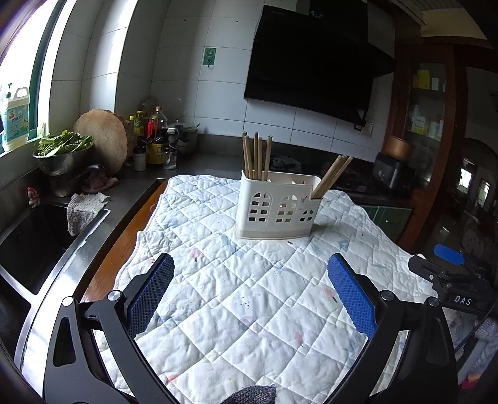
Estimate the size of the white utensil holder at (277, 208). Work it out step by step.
True size ≈ 15.6 cm
Edges: (275, 239), (282, 172)
Size in the image = √((282 - 275)² + (239 - 172)²) = 67 px
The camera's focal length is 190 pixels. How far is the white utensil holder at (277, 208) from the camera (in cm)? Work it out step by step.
Distance = focal length · true size / size in the image = 190 · 15.6 / 67 = 44.2 cm
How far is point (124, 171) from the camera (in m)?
0.74
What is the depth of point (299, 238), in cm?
45.4
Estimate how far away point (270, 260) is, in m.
0.38
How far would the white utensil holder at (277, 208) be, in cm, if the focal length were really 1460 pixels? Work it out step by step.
Distance = focal length · true size / size in the image = 1460 · 15.6 / 67 = 339.9 cm
